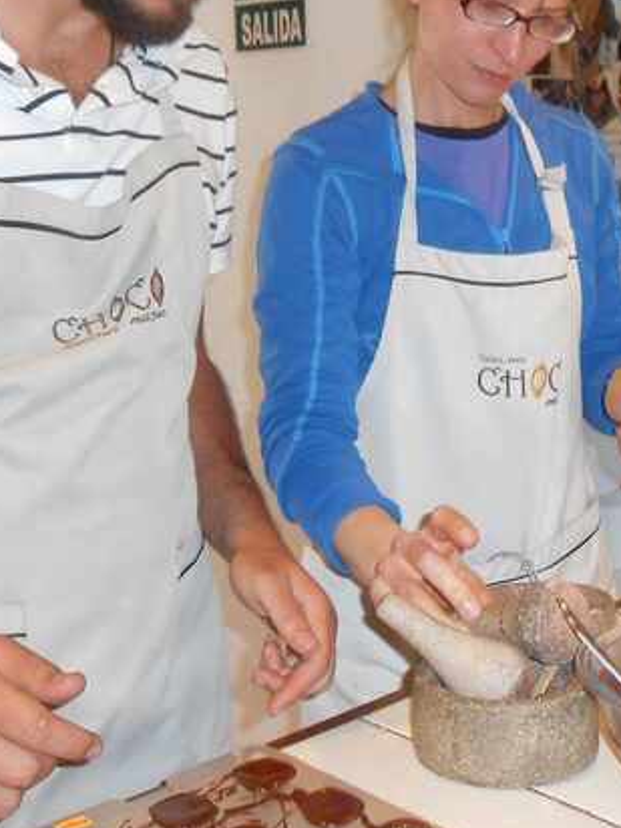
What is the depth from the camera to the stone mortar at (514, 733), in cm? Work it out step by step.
Edge pixels: (409, 722), (599, 737)
Actual size across the view ~ 13.4 cm
Apparent size = sqrt((599 - 409)**2 + (737 - 722)**2) = 191 px
Focal length ~ 1300 px
Depth = focal length * actual size / apparent size = 1300 * 13.4 / 191 = 91.2 cm
